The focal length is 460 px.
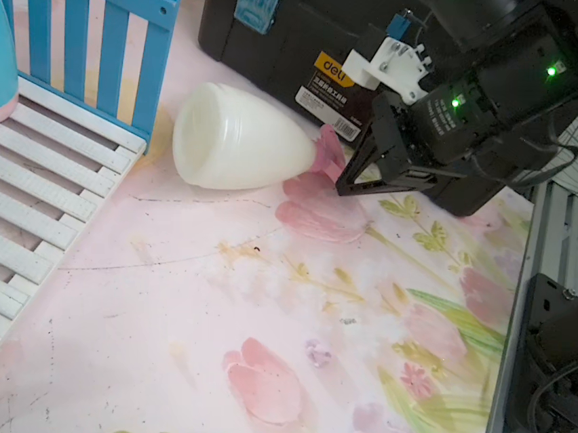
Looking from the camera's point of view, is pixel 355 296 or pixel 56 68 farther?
pixel 56 68

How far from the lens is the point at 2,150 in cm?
35.7

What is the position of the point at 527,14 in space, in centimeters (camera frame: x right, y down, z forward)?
(14.7, -12.0, 33.2)

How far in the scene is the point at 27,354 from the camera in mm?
281

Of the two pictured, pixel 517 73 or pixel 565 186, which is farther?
pixel 565 186

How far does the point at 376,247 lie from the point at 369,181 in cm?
7.4

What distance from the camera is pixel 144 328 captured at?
0.330m

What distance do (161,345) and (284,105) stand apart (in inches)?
13.99

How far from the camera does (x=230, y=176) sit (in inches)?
16.17

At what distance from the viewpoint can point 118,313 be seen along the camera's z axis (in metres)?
0.328

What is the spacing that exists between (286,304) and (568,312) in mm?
252

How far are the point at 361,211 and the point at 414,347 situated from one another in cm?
15.0

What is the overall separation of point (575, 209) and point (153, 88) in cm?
59.2

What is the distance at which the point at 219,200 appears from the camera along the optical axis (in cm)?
44.4

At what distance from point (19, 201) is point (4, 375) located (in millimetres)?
135

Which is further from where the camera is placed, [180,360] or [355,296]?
[355,296]

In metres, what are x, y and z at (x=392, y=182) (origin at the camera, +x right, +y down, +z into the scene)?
(0.080, -0.025, 0.403)

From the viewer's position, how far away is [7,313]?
0.274m

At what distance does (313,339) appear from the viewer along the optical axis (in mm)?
389

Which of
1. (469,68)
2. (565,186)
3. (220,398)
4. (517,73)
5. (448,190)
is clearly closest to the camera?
(220,398)

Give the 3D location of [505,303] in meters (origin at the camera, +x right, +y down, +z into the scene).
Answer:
(0.216, 0.086, 0.520)

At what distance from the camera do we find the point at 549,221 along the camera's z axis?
0.657 m

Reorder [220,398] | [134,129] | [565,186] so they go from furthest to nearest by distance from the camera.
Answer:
[565,186] > [134,129] > [220,398]
